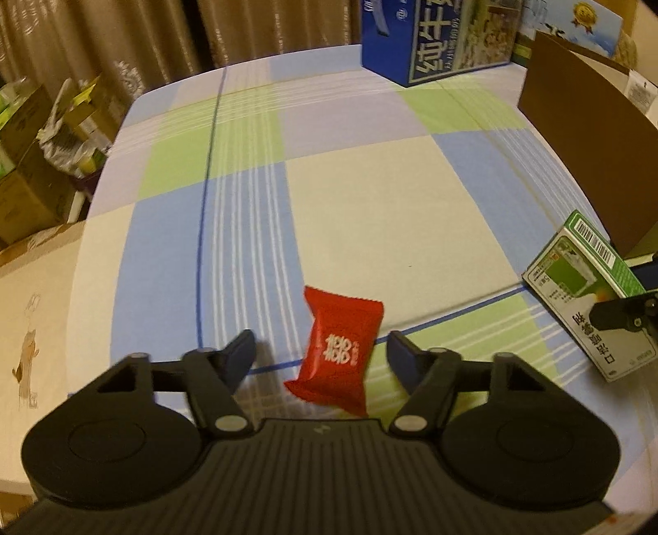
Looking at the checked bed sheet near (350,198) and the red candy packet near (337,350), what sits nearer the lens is the red candy packet.
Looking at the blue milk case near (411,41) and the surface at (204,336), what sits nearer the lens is the surface at (204,336).
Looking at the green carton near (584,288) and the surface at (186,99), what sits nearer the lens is the green carton near (584,288).
